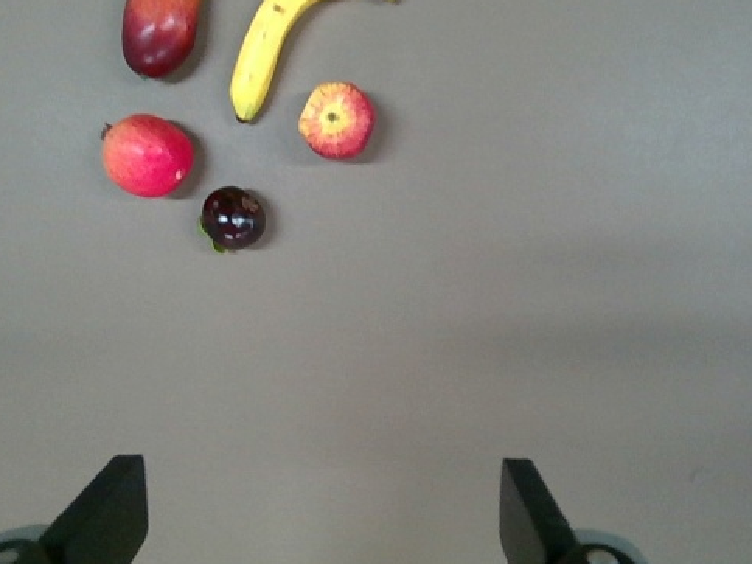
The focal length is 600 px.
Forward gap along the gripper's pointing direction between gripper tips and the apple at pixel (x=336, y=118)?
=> roughly 38 cm
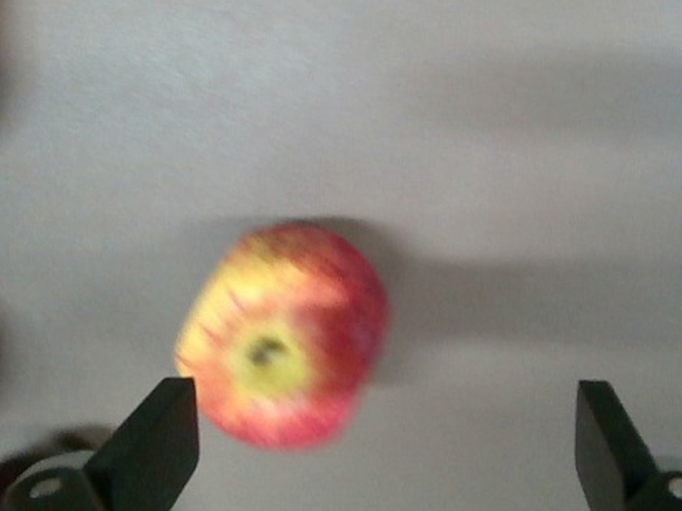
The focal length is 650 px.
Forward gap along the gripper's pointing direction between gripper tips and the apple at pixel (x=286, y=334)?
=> roughly 4 cm
